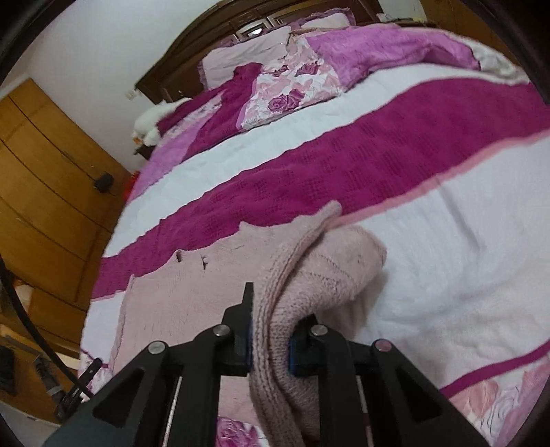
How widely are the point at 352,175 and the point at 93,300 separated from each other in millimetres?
891

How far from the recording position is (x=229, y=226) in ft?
1.075

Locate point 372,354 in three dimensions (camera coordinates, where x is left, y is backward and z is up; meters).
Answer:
(-0.041, -0.063, -0.045)

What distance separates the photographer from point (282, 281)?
0.095 meters

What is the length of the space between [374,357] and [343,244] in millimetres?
71

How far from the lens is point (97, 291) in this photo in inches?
23.03

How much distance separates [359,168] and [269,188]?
0.456 ft

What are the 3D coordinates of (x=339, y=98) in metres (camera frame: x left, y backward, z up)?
(-0.156, -0.354, 0.287)

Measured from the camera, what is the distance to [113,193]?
182.7 cm

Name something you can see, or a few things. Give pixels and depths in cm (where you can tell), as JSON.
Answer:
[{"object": "garment", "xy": [275, 309], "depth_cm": 8.6}, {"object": "cable", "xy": [21, 309]}]

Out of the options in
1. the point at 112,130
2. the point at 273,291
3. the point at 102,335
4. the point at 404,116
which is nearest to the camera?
the point at 273,291

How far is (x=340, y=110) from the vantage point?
0.333m

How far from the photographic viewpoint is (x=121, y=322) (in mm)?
357

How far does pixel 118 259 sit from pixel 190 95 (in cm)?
137.4

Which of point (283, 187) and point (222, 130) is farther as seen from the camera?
point (222, 130)

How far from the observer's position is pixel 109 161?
1.810 metres

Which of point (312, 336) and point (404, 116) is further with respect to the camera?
point (404, 116)

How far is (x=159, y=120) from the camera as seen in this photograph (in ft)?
4.319
